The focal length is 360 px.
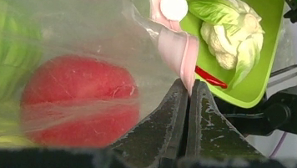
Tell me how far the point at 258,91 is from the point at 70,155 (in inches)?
22.11

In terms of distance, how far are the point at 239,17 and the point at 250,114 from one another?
16.3 cm

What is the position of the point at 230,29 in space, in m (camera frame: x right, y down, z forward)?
(0.122, -0.081, 0.523)

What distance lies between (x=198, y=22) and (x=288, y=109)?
0.195 metres

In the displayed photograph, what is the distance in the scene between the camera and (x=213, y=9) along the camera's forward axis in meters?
0.530

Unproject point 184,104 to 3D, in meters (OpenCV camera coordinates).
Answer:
(0.011, 0.006, 0.113)

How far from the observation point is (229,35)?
0.521m

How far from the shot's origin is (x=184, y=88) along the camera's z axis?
5.15 inches

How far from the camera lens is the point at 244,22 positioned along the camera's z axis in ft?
1.737

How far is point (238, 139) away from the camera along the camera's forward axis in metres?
0.084

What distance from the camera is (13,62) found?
303 millimetres

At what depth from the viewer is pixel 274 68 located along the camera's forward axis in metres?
0.764

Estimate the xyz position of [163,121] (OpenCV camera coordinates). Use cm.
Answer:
(0.5, 1.0, 9.9)

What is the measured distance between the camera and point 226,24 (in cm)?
52.6

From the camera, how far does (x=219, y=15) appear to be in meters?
0.527
